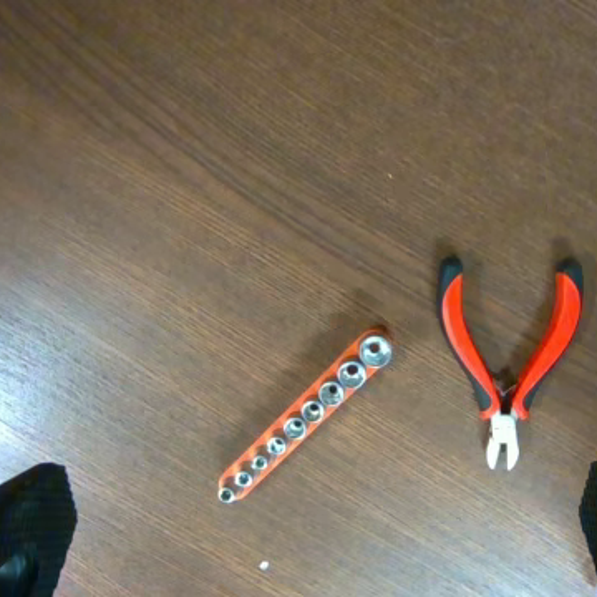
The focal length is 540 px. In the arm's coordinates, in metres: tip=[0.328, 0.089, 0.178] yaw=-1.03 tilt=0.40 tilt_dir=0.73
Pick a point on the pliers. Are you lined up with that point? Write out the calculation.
Pliers: at (504, 400)
Going straight down, the gripper lands at: (356, 344)
Offset right in the image ≈ 0.075 m
Offset up in the image ≈ -0.027 m
Image right, in the arm's axes = (cos(yaw), sin(yaw)) = (cos(-1.03), sin(-1.03)) = (0.515, -0.857)
Image up, in the arm's axes = (-sin(yaw), cos(yaw)) = (0.857, 0.515)
Move = offset right × image right + offset up × image up = 0.075 × (0.515, -0.857) + (-0.027) × (0.857, 0.515) = (0.015, -0.078) m
Goal = tip + move = (0.328, 0.089) + (0.015, -0.078) = (0.343, 0.011) m
Length of the move = √(0.015² + (-0.078)²) = 0.079 m
Lined up (within 0.02 m)? 0.079 ≥ 0.02, so no
